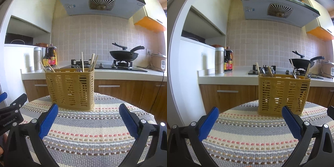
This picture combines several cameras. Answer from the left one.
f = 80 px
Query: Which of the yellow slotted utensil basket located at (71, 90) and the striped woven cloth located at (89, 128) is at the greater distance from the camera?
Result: the yellow slotted utensil basket
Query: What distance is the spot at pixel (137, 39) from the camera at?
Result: 84.1 centimeters
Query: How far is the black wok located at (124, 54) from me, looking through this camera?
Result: 60.1 centimeters
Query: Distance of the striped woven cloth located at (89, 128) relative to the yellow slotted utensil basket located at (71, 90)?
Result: 13.8 centimeters
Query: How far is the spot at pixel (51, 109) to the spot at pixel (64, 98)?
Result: 19.6 centimeters
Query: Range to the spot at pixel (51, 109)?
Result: 9.6 centimeters
